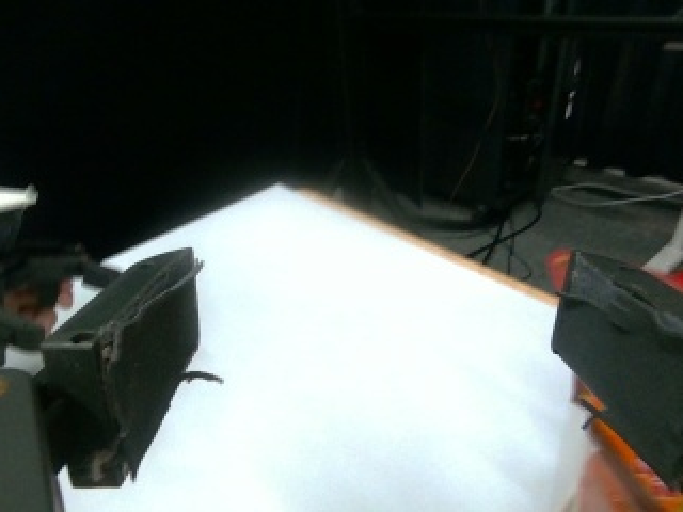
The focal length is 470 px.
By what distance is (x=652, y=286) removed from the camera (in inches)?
3.03

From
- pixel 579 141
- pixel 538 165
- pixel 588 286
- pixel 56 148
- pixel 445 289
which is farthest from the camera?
pixel 579 141

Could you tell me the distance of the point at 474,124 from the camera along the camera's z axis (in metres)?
1.549

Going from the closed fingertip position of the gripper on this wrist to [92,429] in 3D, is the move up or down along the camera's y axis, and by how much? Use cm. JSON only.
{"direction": "down", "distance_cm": 1.9}

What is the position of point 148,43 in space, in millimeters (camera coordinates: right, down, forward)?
(-470, -516, 1109)

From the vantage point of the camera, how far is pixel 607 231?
1724mm

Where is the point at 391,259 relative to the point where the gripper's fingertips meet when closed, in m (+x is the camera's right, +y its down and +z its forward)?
(0.057, -0.002, 0.475)

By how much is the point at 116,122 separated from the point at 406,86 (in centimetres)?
88.9

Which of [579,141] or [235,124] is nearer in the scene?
[235,124]

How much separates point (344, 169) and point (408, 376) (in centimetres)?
138.1

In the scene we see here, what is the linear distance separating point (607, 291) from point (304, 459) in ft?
1.098

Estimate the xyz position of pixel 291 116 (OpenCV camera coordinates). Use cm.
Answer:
(-17.3, -48.0, 159.0)

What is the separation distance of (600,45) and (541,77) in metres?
0.268

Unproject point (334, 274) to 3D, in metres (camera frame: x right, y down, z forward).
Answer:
(-0.009, 0.022, 0.572)

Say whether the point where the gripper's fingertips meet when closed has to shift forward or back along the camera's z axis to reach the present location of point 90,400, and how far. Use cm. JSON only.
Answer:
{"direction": "back", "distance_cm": 4.9}

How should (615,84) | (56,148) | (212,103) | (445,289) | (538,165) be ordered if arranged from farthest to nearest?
(615,84), (538,165), (212,103), (56,148), (445,289)

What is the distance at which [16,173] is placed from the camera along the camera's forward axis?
96.2 centimetres

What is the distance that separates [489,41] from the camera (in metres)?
1.384

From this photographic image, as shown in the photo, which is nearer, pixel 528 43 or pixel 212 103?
pixel 212 103

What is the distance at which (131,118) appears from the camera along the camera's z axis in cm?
113.8

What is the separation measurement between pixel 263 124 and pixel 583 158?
4.926 ft

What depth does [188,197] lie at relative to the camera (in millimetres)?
1346

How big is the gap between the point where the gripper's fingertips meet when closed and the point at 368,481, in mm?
287

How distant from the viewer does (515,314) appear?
1.595 ft

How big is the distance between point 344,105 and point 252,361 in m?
1.307

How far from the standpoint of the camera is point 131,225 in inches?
47.77

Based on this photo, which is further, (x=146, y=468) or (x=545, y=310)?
(x=545, y=310)
